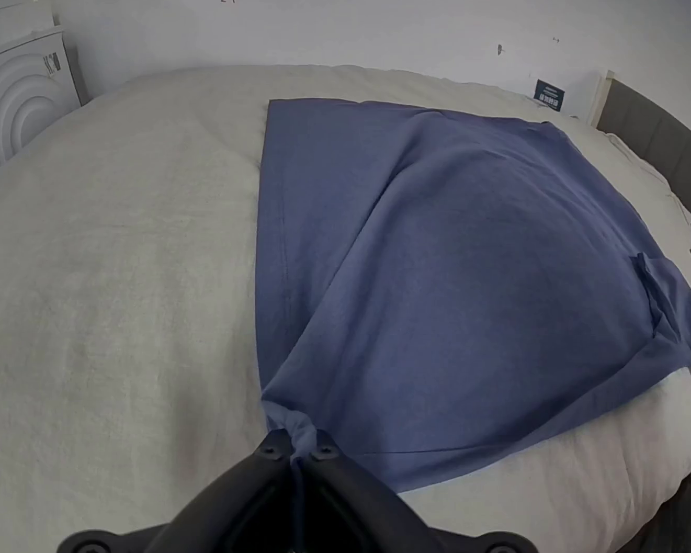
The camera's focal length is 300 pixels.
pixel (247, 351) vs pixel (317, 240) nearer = pixel (247, 351)
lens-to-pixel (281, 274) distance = 18.7 centimetres
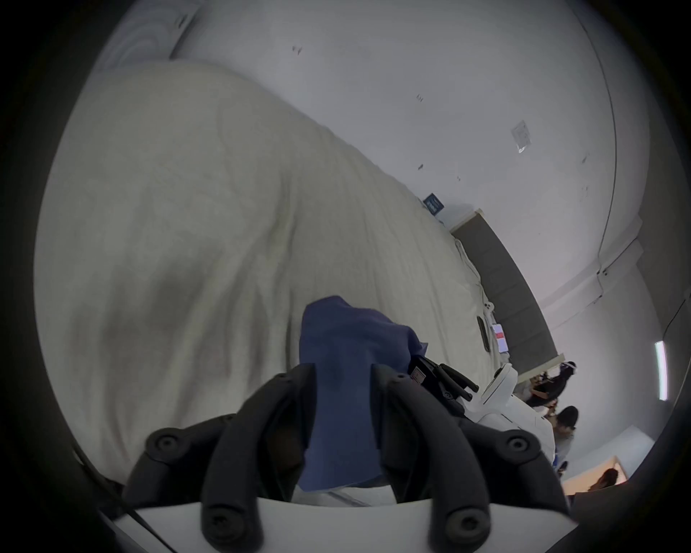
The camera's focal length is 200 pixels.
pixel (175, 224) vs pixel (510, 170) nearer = pixel (175, 224)
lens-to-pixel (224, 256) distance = 16.5 centimetres
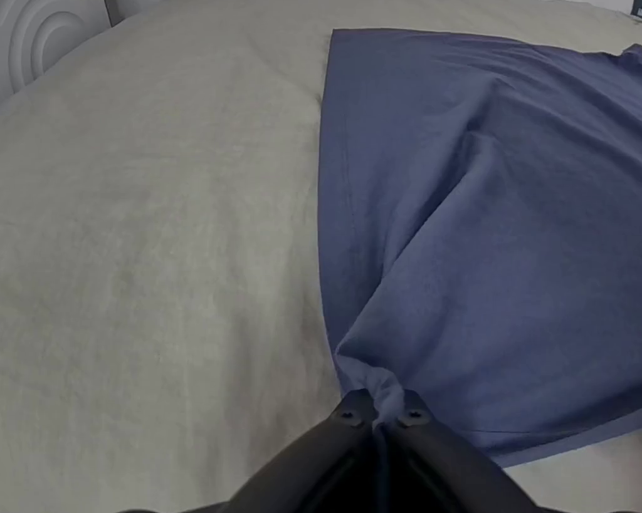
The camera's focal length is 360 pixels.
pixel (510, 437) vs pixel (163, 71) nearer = pixel (510, 437)
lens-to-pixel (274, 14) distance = 52.9 centimetres
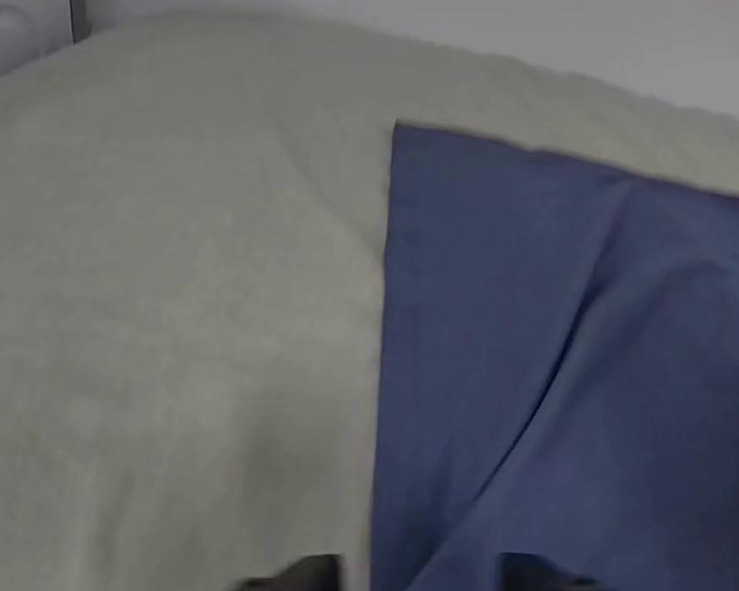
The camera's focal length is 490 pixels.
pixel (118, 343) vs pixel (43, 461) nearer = pixel (43, 461)
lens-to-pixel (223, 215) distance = 32.9 centimetres
